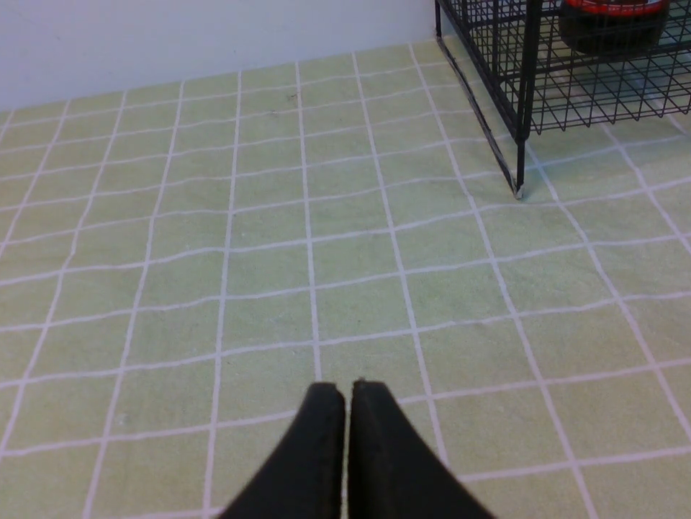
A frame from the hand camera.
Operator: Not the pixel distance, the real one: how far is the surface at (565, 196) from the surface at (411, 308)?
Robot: 12 centimeters
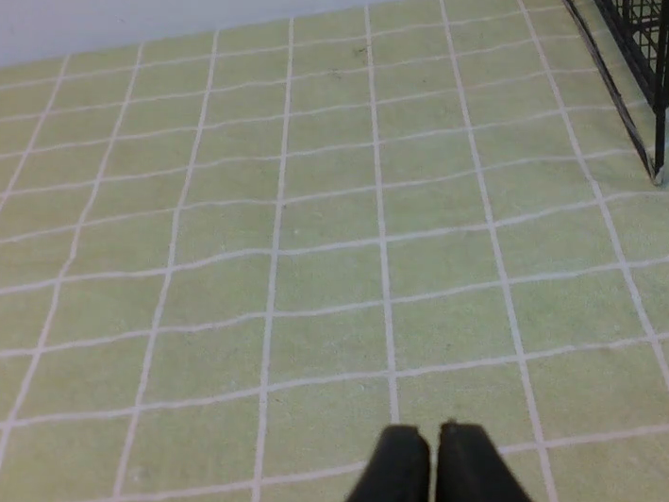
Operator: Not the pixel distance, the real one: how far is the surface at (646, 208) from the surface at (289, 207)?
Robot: 16 centimeters
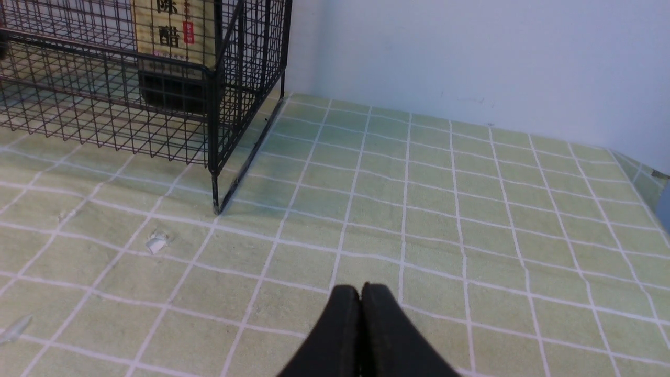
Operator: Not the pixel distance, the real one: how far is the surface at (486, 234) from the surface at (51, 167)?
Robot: 37 centimeters
